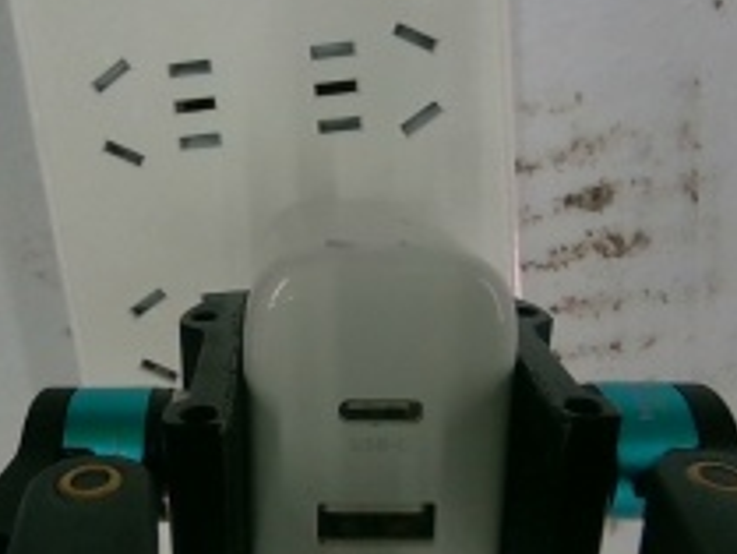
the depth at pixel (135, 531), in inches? approximately 2.4 in
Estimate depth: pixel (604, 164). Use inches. approximately 6.7 in
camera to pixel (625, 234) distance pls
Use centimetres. approximately 17.4 cm
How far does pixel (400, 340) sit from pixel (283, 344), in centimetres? approximately 1.3 cm
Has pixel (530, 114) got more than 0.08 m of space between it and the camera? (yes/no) yes
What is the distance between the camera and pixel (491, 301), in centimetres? approximately 8.7 cm
